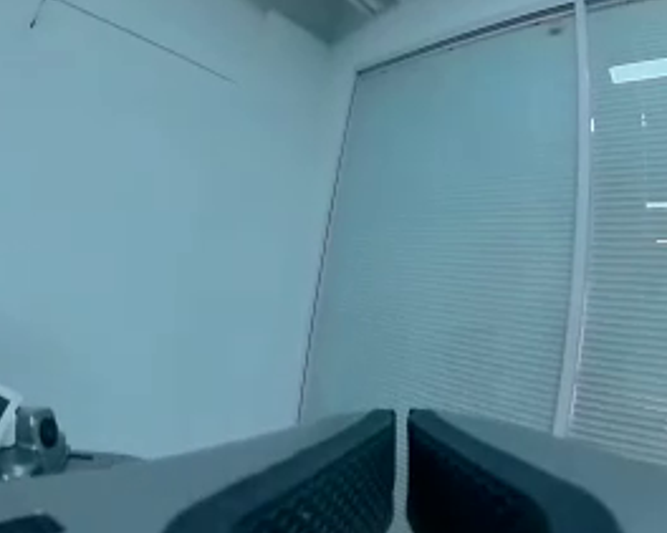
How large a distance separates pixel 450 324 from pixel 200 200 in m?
1.084

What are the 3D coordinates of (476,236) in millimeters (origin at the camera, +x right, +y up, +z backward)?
(458, 93, -1159)

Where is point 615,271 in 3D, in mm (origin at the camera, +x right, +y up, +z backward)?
(732, -31, -831)

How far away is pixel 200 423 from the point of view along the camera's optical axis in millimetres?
1557

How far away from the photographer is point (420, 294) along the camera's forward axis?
129.6cm

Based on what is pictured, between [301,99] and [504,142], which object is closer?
[504,142]

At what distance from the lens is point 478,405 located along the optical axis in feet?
3.563

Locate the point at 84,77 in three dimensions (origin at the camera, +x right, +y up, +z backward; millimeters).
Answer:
(-964, 674, -1234)

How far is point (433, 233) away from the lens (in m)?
1.290

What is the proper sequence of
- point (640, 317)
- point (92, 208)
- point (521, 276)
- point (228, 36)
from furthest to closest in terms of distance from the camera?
point (228, 36)
point (92, 208)
point (521, 276)
point (640, 317)

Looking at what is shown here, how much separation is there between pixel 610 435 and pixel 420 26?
5.562 feet

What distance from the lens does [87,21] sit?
1.204 m

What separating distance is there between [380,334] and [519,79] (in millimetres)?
1050

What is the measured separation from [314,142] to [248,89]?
0.412 m

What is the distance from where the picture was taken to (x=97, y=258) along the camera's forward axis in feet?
4.333

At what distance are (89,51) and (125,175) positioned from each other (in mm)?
503

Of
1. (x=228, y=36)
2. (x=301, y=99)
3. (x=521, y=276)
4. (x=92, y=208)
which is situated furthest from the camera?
(x=301, y=99)

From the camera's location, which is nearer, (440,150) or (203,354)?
(440,150)

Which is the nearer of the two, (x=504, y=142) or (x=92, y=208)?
(x=504, y=142)

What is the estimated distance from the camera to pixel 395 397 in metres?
1.320

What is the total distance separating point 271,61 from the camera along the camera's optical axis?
1.693 m

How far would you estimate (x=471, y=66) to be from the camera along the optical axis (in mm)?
1241

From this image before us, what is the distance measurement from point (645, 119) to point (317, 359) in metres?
1.501
